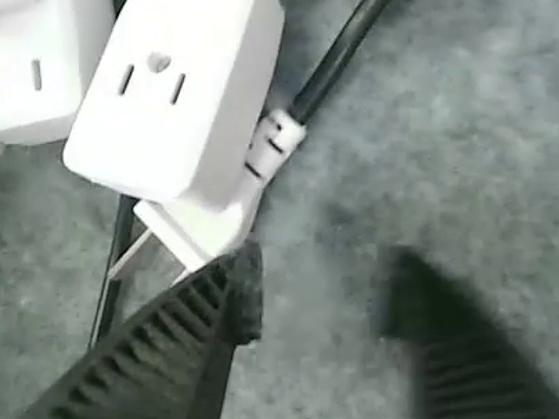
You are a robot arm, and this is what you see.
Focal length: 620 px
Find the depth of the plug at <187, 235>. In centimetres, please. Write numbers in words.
fourteen centimetres
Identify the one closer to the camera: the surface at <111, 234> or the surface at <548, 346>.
the surface at <548, 346>
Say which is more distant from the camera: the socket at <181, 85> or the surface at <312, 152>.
the surface at <312, 152>
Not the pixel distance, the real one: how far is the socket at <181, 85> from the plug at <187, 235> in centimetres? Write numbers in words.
four centimetres
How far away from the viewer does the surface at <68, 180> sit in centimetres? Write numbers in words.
fifteen centimetres
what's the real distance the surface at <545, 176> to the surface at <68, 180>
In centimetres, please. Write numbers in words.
eleven centimetres
